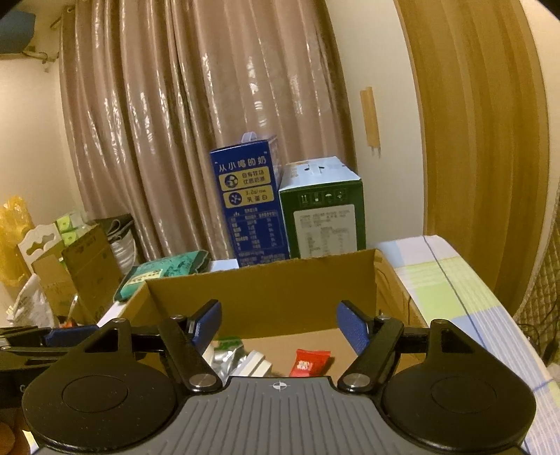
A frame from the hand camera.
Q: What margin of depth does the spot at pixel 83,116 have over the spot at pixel 387,50 in cm? Leave out the unit.
A: 76.7
Q: camera to the spot at pixel 54,239 distance pls
I need it in cm. Leave out the unit.
A: 108.1
Q: need distance the spot at pixel 387,50 to the spot at pixel 212,427
I need it in cm. Leave out the unit.
A: 76.1
Q: What is the direct line distance between the spot at pixel 54,239 and the spot at pixel 362,68 in cm? Leave out the unit.
A: 171.0
Q: Determine whether the spot at pixel 212,427 is positioned farther from the camera than the spot at pixel 54,215.
A: nope
